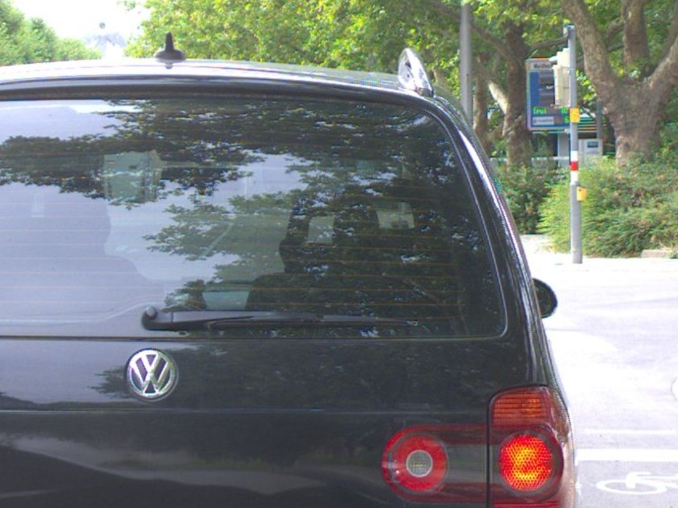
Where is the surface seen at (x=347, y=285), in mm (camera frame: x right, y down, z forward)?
(15, 60, 5283)

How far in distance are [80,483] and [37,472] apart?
0.27ft

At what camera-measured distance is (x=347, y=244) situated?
521cm

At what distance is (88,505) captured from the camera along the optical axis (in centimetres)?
515

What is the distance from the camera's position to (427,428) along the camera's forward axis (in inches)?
208

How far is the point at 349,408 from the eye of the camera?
515cm

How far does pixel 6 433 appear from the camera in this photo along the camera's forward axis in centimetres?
525

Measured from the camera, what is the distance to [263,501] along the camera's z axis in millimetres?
5169

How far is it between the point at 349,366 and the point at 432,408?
173 mm

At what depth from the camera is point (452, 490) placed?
5208 mm

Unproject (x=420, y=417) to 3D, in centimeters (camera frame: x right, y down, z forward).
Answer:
(15, 30, 516)

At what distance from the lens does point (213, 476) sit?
17.3ft

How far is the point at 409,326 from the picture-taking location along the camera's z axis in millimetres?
5251

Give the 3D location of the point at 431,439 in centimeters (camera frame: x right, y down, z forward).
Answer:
(17, 34, 518)
